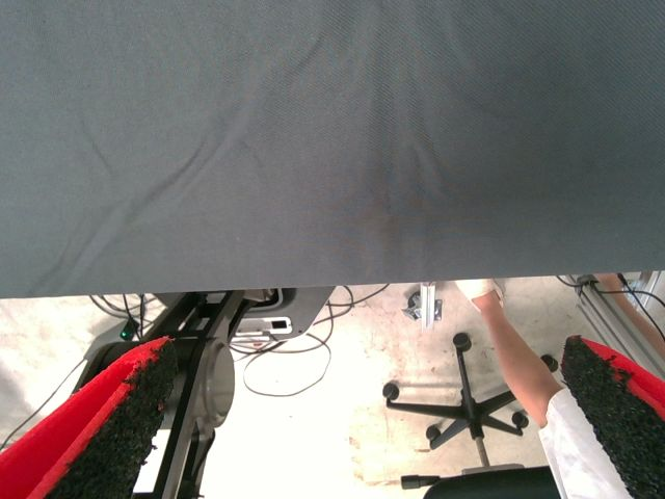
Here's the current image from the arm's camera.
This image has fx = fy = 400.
From where the picture was taken, pixel (583, 405) is about 3 inches away.
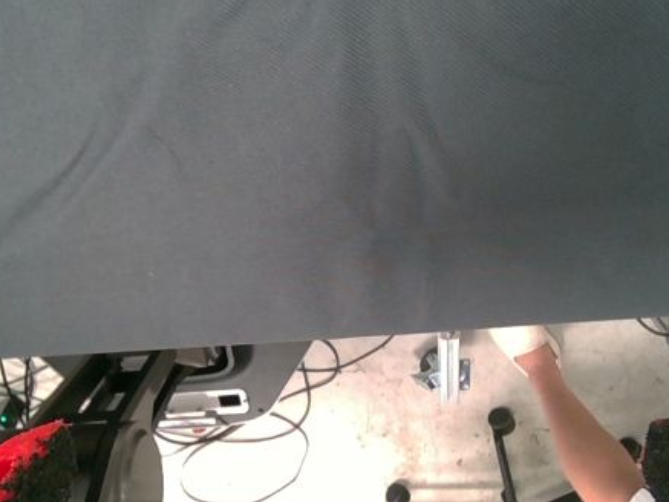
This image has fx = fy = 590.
From where the picture was taken, pixel (199, 335) is about 9 inches away.
